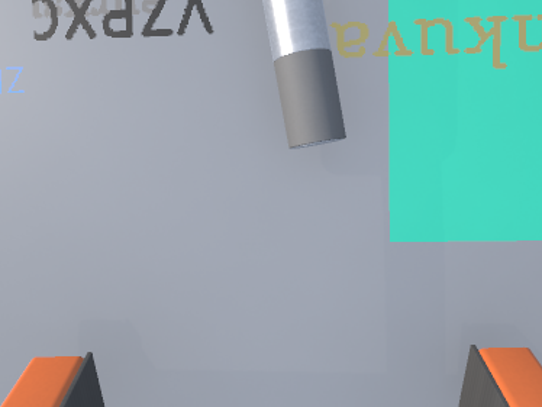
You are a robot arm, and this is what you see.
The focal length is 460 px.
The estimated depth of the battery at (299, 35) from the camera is 10.3 cm.
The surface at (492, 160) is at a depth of 11.6 cm.
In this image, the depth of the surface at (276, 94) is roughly 11.9 cm.
